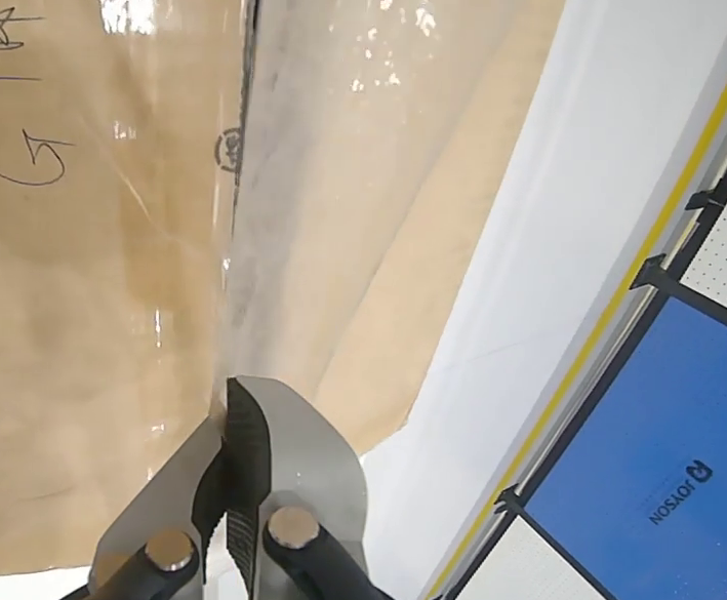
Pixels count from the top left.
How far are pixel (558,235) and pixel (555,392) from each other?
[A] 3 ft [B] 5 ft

A

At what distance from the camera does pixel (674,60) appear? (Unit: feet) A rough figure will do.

5 ft

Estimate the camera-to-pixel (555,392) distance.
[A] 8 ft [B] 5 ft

A

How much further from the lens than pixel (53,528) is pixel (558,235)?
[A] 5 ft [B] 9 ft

A

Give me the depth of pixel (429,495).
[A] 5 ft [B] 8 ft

B

